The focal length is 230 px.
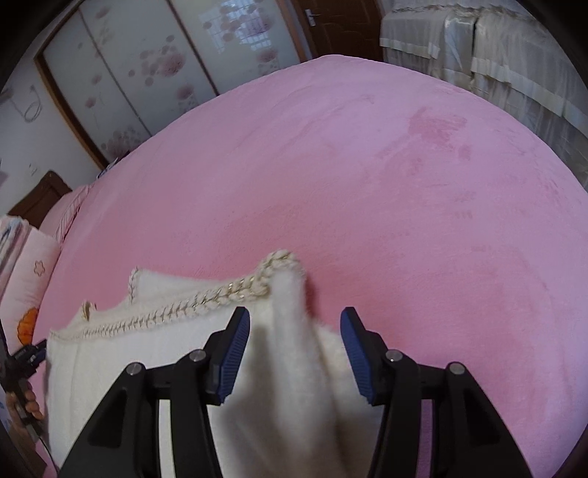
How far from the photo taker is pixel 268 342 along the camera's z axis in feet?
0.42

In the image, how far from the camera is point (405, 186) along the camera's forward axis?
0.17 metres

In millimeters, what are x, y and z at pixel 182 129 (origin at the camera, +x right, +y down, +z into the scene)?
(-411, -453, 660)

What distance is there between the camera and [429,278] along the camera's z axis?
0.12m

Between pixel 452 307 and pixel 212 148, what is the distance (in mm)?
441

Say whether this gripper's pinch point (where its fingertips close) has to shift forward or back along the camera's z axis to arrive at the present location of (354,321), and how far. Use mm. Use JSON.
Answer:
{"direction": "back", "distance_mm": 31}

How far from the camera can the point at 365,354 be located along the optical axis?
7.7 cm

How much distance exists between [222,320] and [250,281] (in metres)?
0.03

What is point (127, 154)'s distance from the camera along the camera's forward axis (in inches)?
56.61

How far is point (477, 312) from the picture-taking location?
3.90 inches

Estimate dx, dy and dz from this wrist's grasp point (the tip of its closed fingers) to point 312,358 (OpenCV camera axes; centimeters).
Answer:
(0.9, 2.1, -1.6)

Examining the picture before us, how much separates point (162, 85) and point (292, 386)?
2011 millimetres

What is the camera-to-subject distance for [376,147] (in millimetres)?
216

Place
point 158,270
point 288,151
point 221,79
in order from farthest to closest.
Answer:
point 221,79
point 288,151
point 158,270

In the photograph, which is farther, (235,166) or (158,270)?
(235,166)

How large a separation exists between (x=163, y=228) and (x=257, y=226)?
158 mm

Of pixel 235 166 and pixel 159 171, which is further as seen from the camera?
pixel 159 171

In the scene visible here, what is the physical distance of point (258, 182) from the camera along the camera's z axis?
0.805 ft

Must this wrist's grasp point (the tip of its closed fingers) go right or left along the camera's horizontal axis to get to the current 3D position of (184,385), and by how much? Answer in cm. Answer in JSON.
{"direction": "left", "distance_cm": 3.7}

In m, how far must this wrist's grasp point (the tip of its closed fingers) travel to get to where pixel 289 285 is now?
0.02

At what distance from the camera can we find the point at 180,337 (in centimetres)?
14.7

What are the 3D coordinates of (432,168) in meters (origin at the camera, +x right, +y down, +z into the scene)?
(0.131, -0.081, 0.174)

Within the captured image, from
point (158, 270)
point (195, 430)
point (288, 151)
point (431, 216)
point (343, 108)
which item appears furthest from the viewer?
point (343, 108)

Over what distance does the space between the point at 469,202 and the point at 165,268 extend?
29.9 centimetres

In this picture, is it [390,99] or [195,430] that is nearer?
[195,430]

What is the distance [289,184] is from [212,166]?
0.566 ft

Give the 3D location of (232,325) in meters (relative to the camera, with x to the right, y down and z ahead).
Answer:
(-0.029, 0.034, 0.097)
